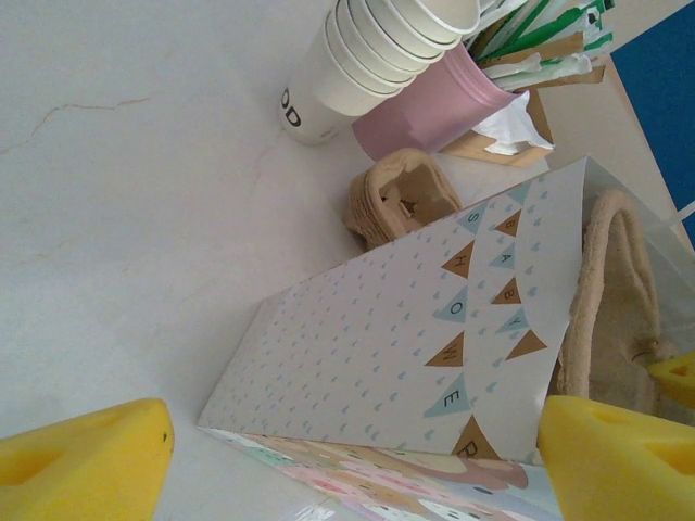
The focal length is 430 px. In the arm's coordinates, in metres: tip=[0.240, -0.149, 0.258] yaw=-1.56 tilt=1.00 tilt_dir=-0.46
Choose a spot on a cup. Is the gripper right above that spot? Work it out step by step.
Cup: at (440, 21)
Where the gripper would land: (143, 432)
Gap right in the image ≈ 0.105 m
Gap up in the image ≈ 0.248 m
Image right, in the arm's axes = (cos(yaw), sin(yaw)) = (cos(-1.56), sin(-1.56)) = (0.011, -1.000)
Image up, in the arm's axes = (-sin(yaw), cos(yaw)) = (1.000, 0.011)
Move = gap right × image right + gap up × image up = 0.105 × (0.011, -1.000) + 0.248 × (1.000, 0.011) = (0.249, -0.102) m
Goal = tip + move = (0.240, -0.149) + (0.249, -0.102) = (0.489, -0.251) m
Length of the move = √(0.249² + (-0.102)²) = 0.269 m
Lined up (within 0.02 m)? 0.269 ≥ 0.02, so no
